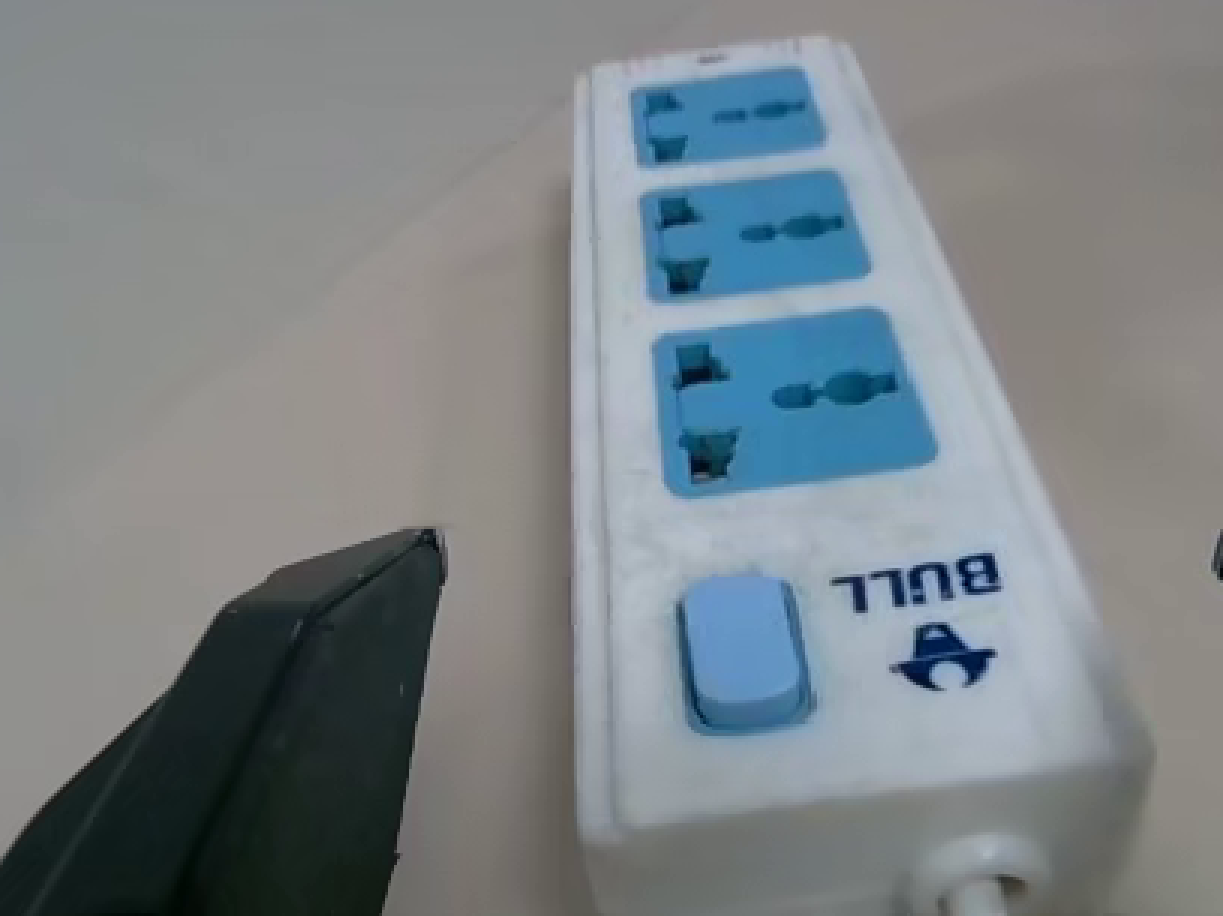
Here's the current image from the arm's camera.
the power strip at (854,713) distance from viewpoint - 125 mm
the blue switch at (749,683) distance from the power strip at (854,713) - 11 mm
the blue switch grasp width - 13 mm
